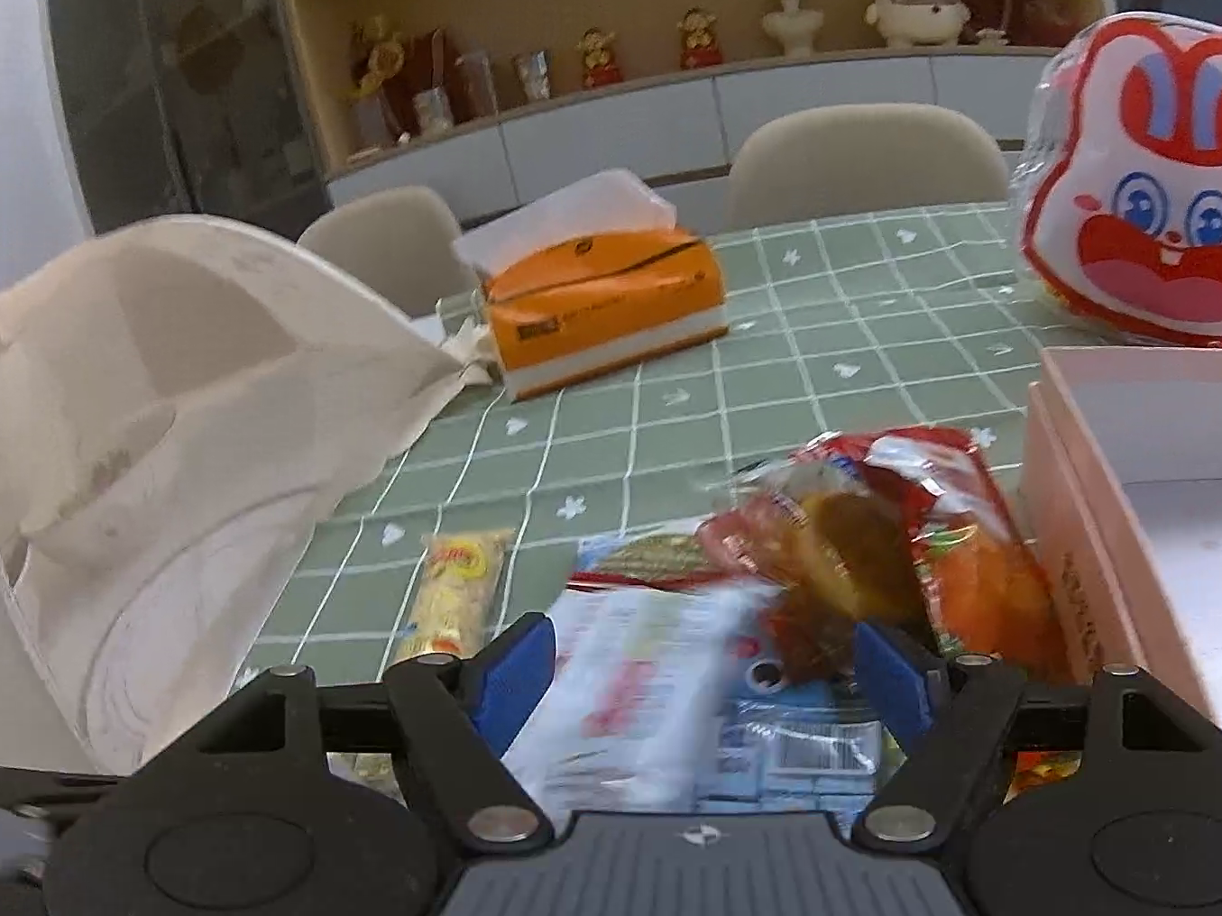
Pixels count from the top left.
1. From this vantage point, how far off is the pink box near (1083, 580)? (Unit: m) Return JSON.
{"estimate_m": 0.176}
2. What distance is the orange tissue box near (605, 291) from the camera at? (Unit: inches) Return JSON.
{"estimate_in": 16.3}
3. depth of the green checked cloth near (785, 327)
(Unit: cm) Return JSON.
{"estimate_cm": 44.7}
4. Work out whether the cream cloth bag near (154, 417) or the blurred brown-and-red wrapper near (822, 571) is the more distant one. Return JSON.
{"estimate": "cream cloth bag"}
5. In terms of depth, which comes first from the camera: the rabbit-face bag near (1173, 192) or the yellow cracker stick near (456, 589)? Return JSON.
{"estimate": "yellow cracker stick"}
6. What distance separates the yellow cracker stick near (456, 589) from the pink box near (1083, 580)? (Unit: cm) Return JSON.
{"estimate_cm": 22.2}
